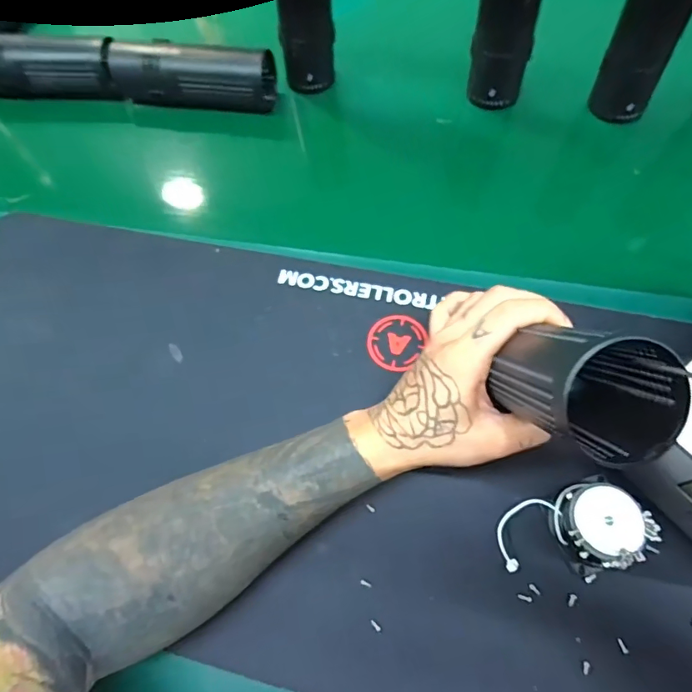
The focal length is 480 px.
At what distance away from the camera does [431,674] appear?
28.5 centimetres

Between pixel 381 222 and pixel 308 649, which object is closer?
pixel 308 649

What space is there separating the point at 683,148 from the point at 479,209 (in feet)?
0.679

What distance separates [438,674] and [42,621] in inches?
8.60

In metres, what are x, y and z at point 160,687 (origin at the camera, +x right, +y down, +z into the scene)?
(-0.115, 0.211, 0.295)

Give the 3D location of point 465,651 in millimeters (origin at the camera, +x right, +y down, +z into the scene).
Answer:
(73, 186, 290)

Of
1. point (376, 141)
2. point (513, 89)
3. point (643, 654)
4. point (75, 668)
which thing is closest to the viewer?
point (75, 668)

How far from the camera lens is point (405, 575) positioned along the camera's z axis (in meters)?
0.309

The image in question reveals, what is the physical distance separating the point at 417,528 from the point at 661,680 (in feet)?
0.524

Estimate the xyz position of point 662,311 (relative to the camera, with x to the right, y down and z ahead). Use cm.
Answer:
(25.7, -2.8, 38.7)

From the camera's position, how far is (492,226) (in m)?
0.571

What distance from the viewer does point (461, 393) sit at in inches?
10.74

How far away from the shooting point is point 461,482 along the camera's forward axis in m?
0.324

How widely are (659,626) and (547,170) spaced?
44.6 centimetres

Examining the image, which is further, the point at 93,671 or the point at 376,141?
the point at 376,141

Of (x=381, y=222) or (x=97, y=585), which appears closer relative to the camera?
(x=97, y=585)

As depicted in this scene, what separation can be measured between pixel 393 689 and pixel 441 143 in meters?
0.515

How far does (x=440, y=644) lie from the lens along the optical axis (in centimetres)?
29.2

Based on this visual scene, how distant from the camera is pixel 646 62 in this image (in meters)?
0.436

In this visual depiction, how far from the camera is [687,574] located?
0.296 meters

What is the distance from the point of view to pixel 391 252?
1.934 ft

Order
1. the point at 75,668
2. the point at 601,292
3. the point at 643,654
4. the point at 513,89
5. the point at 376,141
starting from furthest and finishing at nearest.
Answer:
the point at 376,141
the point at 513,89
the point at 601,292
the point at 643,654
the point at 75,668

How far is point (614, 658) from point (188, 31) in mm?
1390
